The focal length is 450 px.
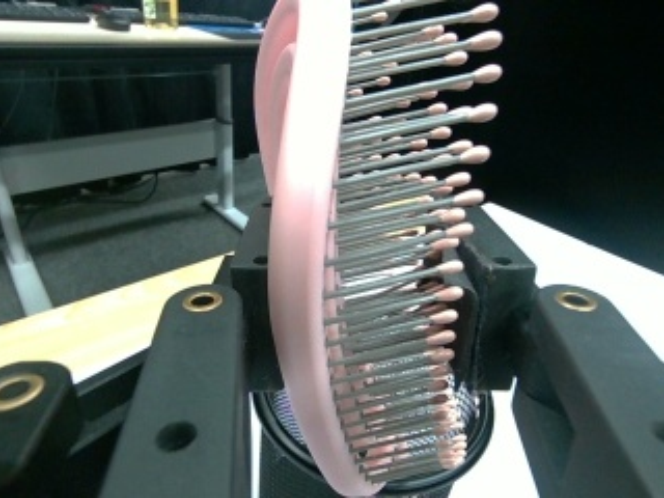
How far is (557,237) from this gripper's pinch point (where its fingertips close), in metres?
0.471

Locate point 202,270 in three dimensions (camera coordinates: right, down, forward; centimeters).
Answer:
(-12.1, 2.0, 42.1)

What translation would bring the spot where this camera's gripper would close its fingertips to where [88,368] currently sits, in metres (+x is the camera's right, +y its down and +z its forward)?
(-0.168, 0.075, 0.179)

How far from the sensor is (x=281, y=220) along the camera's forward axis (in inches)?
2.85

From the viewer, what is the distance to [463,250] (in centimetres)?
9.1

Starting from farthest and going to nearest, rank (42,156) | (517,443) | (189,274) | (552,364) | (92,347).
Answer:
(42,156), (189,274), (92,347), (517,443), (552,364)

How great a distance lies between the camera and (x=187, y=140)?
1678 millimetres

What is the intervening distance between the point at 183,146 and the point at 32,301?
73.3 cm

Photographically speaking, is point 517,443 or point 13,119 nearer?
point 517,443

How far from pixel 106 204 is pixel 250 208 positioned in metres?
0.587

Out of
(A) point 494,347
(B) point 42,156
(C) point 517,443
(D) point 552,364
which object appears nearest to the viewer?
(D) point 552,364

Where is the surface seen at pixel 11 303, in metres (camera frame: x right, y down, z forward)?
(-0.941, 0.161, 1.315)

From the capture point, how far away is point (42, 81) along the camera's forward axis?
144.4 cm

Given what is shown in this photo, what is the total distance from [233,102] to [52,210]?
0.934 m

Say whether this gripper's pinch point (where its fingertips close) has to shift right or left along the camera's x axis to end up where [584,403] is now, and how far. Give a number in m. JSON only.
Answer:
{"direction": "right", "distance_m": 0.022}

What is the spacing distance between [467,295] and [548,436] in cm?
2.7

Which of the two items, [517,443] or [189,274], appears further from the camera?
[189,274]

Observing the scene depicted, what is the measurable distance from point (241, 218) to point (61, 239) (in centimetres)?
65.0

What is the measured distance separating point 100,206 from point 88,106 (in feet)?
1.398

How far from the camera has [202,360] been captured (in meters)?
0.064

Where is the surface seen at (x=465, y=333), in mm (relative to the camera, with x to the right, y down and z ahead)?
(26, 16, 88)

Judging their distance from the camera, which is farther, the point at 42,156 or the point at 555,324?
the point at 42,156

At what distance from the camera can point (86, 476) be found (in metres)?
0.064

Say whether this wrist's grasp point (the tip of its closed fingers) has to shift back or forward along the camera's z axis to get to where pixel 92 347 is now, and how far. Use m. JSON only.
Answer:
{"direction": "forward", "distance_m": 0.205}

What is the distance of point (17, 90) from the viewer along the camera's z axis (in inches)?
55.48

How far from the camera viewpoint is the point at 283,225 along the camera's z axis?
0.238 feet

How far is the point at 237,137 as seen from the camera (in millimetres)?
2296
